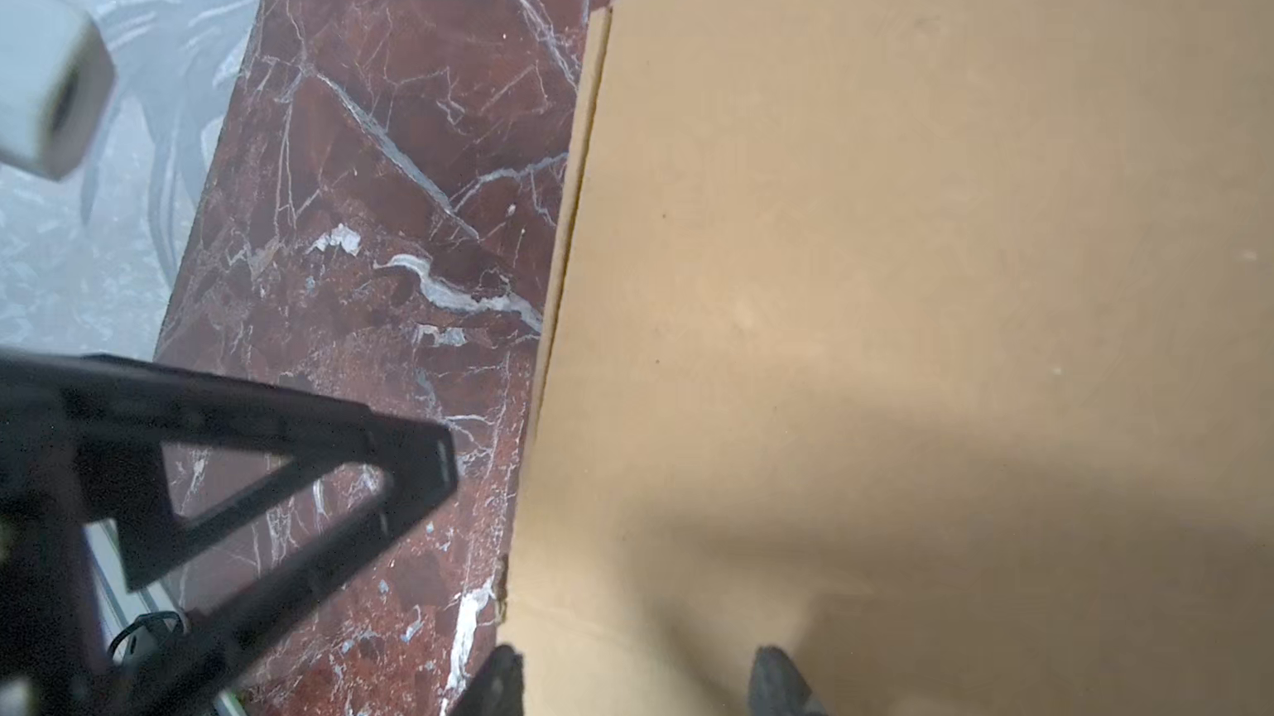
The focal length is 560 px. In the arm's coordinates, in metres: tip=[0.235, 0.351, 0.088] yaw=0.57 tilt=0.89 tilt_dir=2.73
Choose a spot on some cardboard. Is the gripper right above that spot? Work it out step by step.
Cardboard: at (988, 415)
Where the gripper would land: (680, 645)
Offset right in the image ~ 0.057 m
Offset up in the image ~ 0.038 m
Image right, in the arm's axes = (cos(yaw), sin(yaw)) = (cos(0.57), sin(0.57)) = (0.842, 0.540)
Image up, in the arm's axes = (-sin(yaw), cos(yaw)) = (-0.540, 0.842)
Move = offset right * image right + offset up * image up = 0.057 * (0.842, 0.540) + 0.038 * (-0.540, 0.842) = (0.027, 0.063) m
New position = tip + move = (0.235, 0.351) + (0.027, 0.063) = (0.262, 0.414) m
Length of the move = sqrt(0.027**2 + 0.063**2) = 0.069 m
Lined up (within 0.02 m)? 0.069 >= 0.02, so no
